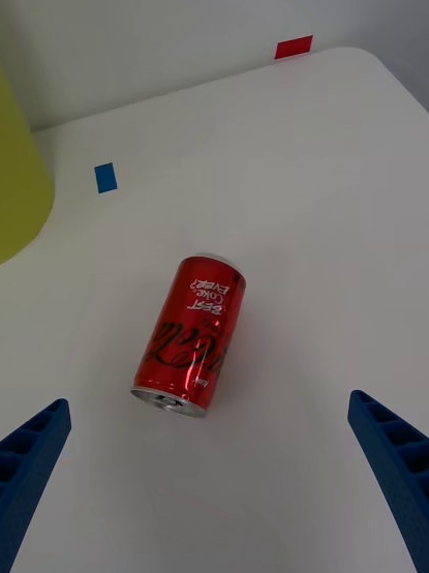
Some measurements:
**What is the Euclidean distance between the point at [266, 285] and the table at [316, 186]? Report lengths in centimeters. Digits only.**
11.7

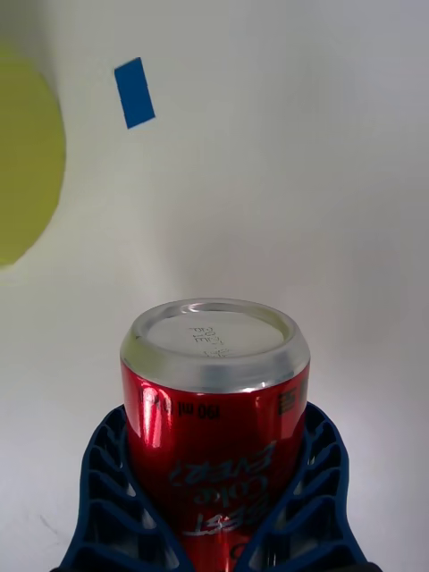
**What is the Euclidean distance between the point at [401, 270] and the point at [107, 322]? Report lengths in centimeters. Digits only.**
17.2

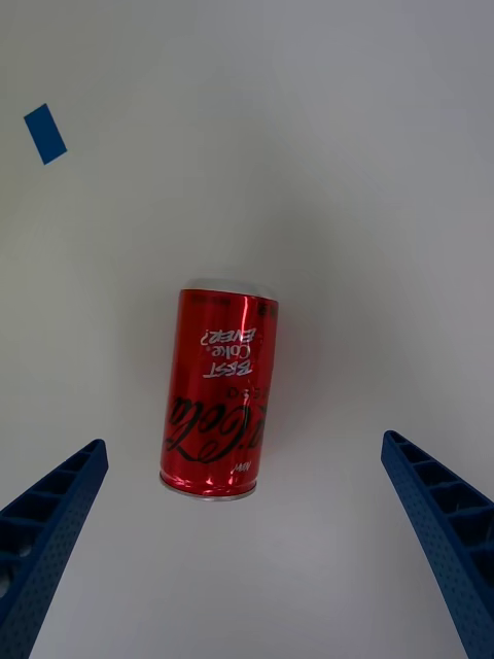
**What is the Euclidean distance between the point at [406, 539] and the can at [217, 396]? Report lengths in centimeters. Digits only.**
13.6

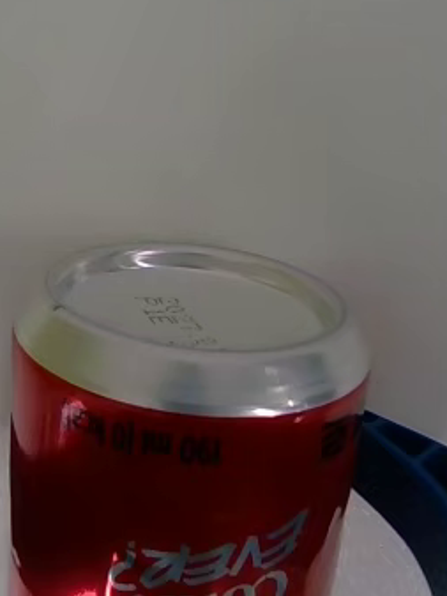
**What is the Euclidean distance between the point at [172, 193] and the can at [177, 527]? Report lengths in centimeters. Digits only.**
6.0

